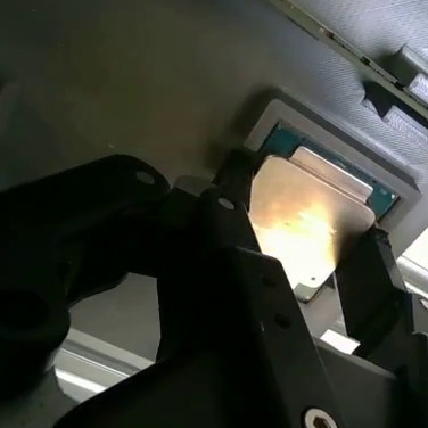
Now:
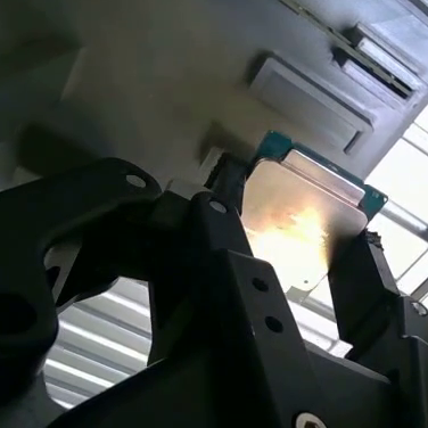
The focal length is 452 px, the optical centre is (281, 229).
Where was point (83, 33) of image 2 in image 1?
[9, 63]
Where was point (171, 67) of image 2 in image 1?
[135, 109]
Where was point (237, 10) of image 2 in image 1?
[227, 30]
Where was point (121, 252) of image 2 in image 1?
on the gripper
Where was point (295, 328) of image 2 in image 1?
on the gripper
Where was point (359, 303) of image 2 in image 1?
on the gripper
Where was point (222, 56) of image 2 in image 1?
[207, 93]
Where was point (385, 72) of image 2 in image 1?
out of view
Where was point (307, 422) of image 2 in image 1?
on the gripper
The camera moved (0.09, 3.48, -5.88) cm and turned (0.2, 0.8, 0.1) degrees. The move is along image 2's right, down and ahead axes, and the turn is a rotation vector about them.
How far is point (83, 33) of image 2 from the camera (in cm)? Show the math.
In image 1: (9, 63)
Lens distortion: small
With the camera's turn undone = (9, 63) rotated by (-0.2, -0.8, -0.1) degrees = (0, 64)
Disparity in x = 0 - 83 = -83 px
Pixels from centre = 0 - 281 = -281 px
Depth = (focal length * move right - pixels from centre * move ahead) / disparity = (452 * 0.09 - (-281) * (-5.88)) / (-83) = (40.68 - 1652.28) / (-83) = -1611.6 / (-83) = 19.4 cm
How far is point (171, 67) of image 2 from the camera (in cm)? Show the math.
In image 1: (135, 109)
Lens distortion: small
With the camera's turn undone = (135, 109) rotated by (-0.2, -0.8, -0.1) degrees = (128, 110)
Disparity in x = 128 - 171 = -43 px
Pixels from centre = 128 - 281 = -153 px
Depth = (focal length * move right - pixels from centre * move ahead) / disparity = (452 * 0.09 - (-153) * (-5.88)) / (-43) = (40.68 - 899.64) / (-43) = -858.96 / (-43) = 20.0 cm
